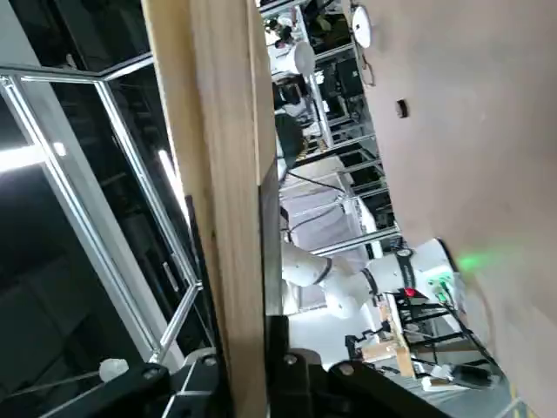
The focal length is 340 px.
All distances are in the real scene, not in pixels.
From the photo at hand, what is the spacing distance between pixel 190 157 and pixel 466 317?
118.9 cm

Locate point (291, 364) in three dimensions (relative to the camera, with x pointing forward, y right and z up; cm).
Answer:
(10.6, 0.4, -4.9)

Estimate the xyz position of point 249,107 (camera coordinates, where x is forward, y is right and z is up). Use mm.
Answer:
(77, -7, 24)

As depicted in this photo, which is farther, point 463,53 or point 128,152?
point 128,152

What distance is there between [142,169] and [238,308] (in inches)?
69.72

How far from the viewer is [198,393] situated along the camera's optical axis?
8.7cm

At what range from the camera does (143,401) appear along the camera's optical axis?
9.6cm

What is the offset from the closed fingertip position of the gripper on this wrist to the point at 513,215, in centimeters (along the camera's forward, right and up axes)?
(44.4, 42.7, 4.6)

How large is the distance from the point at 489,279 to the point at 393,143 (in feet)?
2.221

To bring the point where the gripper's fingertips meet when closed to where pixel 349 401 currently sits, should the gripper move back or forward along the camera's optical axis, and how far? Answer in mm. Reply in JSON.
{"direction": "back", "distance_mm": 61}

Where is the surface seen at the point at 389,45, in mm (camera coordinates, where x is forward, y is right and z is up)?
(1004, 330, 495)

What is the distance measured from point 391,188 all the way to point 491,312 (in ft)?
2.789

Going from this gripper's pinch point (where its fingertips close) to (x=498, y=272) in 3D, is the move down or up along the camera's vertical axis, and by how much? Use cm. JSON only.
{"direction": "down", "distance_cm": 7.9}

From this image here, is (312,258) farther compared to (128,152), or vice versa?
(128,152)

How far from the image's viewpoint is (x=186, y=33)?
0.071 metres

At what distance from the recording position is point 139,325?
1313 millimetres

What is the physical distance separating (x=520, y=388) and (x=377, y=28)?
1081 mm

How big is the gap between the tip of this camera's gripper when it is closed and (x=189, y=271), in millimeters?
1806

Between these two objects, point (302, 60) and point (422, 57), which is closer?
point (422, 57)

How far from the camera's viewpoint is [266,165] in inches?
3.91

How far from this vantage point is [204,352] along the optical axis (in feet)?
0.435

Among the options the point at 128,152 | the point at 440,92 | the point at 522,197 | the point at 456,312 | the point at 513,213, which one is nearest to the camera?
the point at 522,197

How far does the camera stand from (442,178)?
35.44 inches

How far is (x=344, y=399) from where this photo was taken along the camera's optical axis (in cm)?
9.6

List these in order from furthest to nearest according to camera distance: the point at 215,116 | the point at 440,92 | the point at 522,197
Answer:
the point at 440,92
the point at 522,197
the point at 215,116

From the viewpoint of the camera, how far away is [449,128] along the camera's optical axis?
2.490 ft

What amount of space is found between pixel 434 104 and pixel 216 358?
855mm
